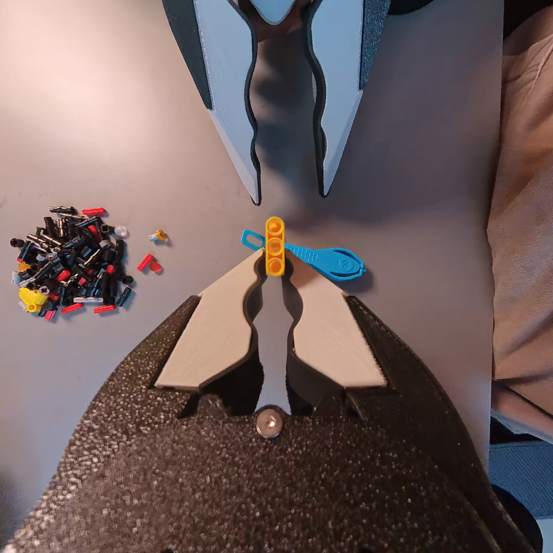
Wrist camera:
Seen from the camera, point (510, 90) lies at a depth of 18.7 cm.
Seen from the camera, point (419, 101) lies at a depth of 18.8 cm.
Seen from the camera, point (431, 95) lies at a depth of 18.8 cm.
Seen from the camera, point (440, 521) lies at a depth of 3.9 cm.
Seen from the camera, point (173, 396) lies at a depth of 6.1 cm.
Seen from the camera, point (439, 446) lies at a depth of 5.2 cm.
